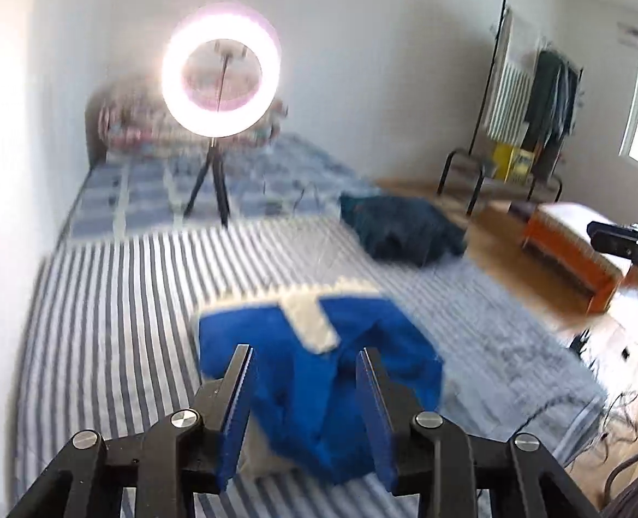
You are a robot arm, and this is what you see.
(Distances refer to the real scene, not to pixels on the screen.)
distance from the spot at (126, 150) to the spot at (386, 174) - 175 cm
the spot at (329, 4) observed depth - 149 cm
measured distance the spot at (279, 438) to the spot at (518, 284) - 155 cm
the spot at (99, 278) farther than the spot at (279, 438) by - 24 cm
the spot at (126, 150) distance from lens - 105 cm
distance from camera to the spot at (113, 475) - 6 cm
